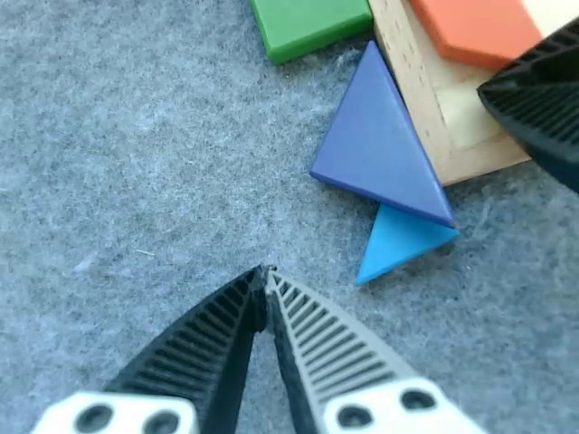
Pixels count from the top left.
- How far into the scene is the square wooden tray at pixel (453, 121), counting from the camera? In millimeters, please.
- 125 millimeters
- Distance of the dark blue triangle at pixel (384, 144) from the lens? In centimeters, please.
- 12.0 centimeters
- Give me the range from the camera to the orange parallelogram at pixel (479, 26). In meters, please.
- 0.122 meters
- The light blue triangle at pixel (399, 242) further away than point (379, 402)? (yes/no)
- yes
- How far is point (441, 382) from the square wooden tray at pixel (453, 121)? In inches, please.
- 3.1 inches
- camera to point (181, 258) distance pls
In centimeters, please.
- 14.2 centimeters
